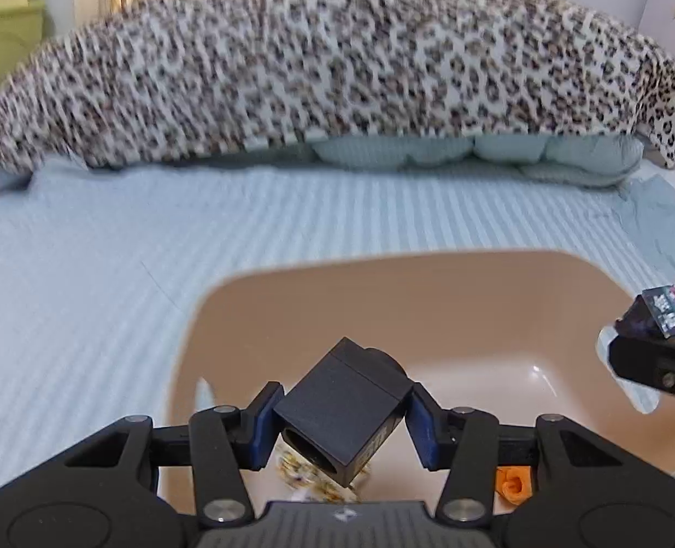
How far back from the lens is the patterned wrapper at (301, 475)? 235mm.
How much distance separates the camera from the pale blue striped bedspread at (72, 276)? 417mm.
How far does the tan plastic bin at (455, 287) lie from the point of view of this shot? 294mm.
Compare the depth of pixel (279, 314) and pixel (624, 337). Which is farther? Pixel (279, 314).
